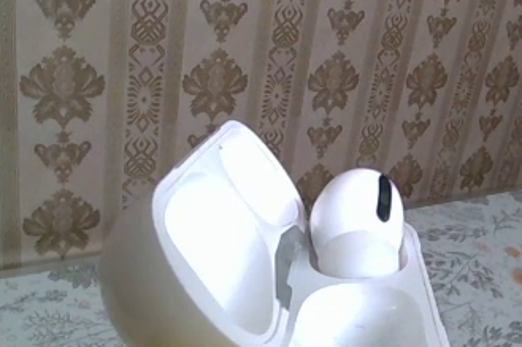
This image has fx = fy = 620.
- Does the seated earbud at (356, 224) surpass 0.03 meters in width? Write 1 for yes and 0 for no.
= 0
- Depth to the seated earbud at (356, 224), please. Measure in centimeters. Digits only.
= 8.5
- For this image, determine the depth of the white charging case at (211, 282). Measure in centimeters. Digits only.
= 6.6
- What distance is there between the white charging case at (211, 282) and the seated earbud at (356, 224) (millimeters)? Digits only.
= 25
